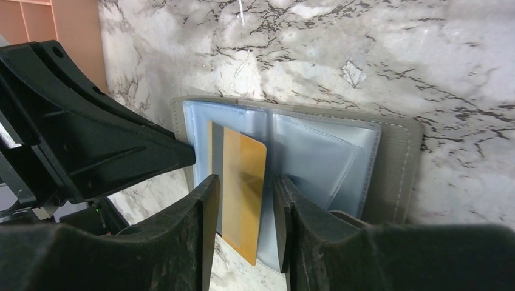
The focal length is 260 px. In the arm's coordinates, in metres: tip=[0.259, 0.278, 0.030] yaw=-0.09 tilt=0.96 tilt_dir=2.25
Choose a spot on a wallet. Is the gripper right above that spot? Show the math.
Wallet: at (345, 153)
Spot straight below the gripper: (255, 176)
Offset right in the image ≈ 0.050 m
Offset up in the image ≈ 0.023 m
Image right, in the arm's axes = (cos(yaw), sin(yaw)) = (cos(-0.09), sin(-0.09)) = (0.996, -0.090)
Image up, in the arm's axes = (-sin(yaw), cos(yaw)) = (0.090, 0.996)
Move = offset right × image right + offset up × image up = 0.050 × (0.996, -0.090) + 0.023 × (0.090, 0.996) = (0.052, 0.018) m
Target = tip + move = (0.259, 0.278) + (0.052, 0.018) = (0.311, 0.296) m
Distance to move = √(0.052² + 0.018²) = 0.055 m
Lined up (within 0.02 m)? 0.055 ≥ 0.02, so no
